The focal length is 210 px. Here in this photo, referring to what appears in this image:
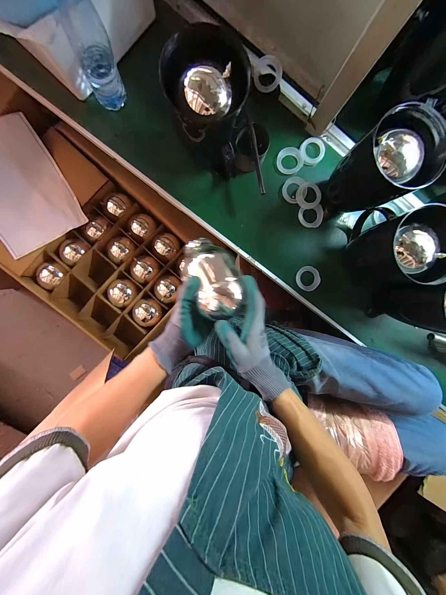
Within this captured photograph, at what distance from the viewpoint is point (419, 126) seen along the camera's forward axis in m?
0.353

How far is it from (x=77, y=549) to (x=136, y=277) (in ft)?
2.293

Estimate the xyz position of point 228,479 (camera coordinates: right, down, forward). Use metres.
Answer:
(0.004, 0.140, 0.162)

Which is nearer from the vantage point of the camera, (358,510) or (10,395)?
(358,510)

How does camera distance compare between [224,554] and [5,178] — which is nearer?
[224,554]

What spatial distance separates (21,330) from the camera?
123.0 centimetres

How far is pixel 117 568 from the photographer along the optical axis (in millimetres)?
105

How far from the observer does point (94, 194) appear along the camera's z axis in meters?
0.690

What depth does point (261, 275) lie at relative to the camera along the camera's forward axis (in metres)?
0.560

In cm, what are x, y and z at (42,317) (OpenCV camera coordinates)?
(-104.9, 11.8, 122.4)

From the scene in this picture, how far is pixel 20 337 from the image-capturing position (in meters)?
1.233

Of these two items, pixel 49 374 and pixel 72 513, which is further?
pixel 49 374

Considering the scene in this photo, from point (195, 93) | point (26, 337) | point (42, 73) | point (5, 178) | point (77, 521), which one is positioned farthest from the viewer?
point (26, 337)

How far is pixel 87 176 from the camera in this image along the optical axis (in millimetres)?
679

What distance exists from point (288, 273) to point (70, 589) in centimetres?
53.1

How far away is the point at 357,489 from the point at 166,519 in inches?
11.94

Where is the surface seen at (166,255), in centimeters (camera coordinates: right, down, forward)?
(-20.2, -15.1, 75.3)

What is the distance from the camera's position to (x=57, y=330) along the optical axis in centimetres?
124.4

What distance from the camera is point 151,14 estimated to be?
17.54 inches

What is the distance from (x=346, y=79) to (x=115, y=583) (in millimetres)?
642

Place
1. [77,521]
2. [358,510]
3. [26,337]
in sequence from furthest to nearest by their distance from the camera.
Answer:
[26,337]
[358,510]
[77,521]

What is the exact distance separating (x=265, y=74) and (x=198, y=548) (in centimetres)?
74.1

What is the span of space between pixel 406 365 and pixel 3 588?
60.2 cm
